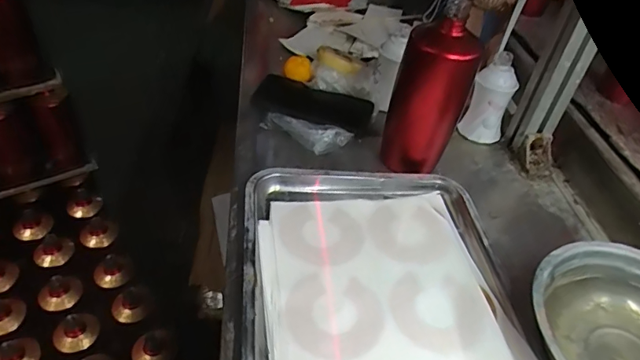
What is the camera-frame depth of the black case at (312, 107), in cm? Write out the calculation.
Edge pixels: (255, 90), (371, 116)
Physical size across the line of sight ≈ 16.9 cm
Size in the image = sqrt((371 - 255)^2 + (116 - 90)^2) = 119 px
Focal length ≈ 470 px
Distance from the camera = focal length * physical size / size in the image = 470 * 16.9 / 119 = 66.7 cm
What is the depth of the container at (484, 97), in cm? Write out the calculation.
Edge pixels: (508, 51), (474, 142)
Physical size across the line of sight ≈ 13.2 cm
Size in the image = sqrt((508 - 474)^2 + (142 - 51)^2) = 97 px
Distance from the camera = focal length * physical size / size in the image = 470 * 13.2 / 97 = 64.0 cm
